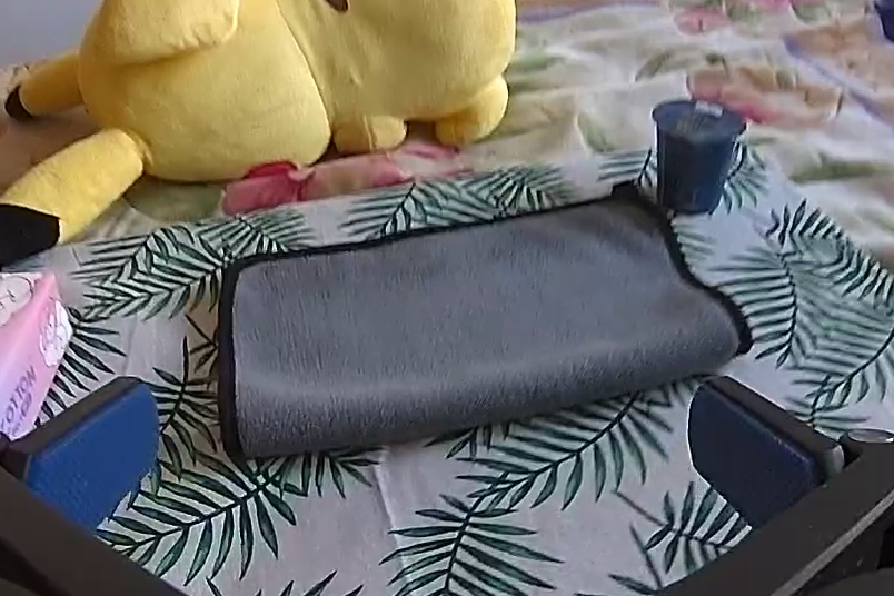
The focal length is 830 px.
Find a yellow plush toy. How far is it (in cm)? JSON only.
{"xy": [301, 46], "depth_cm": 66.5}
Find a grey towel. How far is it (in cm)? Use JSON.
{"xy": [470, 324], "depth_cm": 47.1}
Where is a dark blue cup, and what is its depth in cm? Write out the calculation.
Location: (693, 158)
Edges: (699, 101), (702, 214)
Size in the image = sqrt((702 - 699)^2 + (214 - 101)^2) = 113 px
Physical size ≈ 8.1 cm
Distance = focal length * physical size / size in the image = 830 * 8.1 / 113 = 59.5 cm
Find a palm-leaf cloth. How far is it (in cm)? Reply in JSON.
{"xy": [476, 526], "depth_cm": 36.2}
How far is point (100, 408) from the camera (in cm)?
11.9
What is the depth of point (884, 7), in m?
0.937
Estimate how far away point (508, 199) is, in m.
0.604
